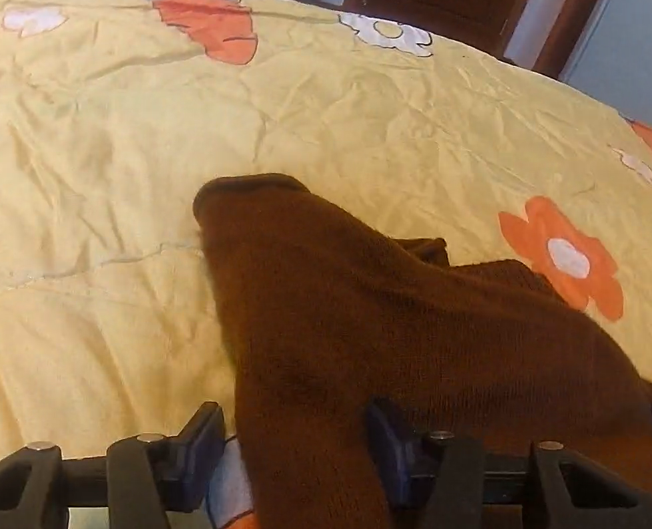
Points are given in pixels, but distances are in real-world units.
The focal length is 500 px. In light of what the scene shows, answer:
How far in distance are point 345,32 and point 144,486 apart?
450 mm

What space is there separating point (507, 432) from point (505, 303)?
0.175ft

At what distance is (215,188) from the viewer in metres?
0.21

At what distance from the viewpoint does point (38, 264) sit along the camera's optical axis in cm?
17.3

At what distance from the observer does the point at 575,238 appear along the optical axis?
303 mm

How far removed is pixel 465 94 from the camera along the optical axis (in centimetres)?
40.9

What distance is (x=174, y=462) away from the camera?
3.70 inches

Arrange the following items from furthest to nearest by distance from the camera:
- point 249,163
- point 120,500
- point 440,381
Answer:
point 249,163 → point 440,381 → point 120,500

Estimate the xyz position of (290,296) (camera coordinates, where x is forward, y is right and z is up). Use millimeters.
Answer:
(169, -12, -11)

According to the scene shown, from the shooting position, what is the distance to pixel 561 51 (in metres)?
1.25

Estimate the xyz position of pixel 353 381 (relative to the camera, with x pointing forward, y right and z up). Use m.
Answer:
(0.155, 0.009, -0.037)

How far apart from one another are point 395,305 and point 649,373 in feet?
0.57

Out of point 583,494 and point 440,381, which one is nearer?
point 583,494

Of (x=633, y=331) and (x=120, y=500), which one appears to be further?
(x=633, y=331)

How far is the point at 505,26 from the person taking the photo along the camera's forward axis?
225.8cm

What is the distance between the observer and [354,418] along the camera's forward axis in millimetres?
146

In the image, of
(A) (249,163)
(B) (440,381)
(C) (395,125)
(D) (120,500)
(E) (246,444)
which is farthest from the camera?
(C) (395,125)

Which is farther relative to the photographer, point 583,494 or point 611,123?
point 611,123

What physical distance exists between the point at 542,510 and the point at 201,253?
16.5 cm

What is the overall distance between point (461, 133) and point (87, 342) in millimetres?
295

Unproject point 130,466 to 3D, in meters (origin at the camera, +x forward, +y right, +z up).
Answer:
(0.084, -0.037, -0.039)

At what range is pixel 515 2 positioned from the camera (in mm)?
2165

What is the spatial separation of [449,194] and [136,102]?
0.632 feet
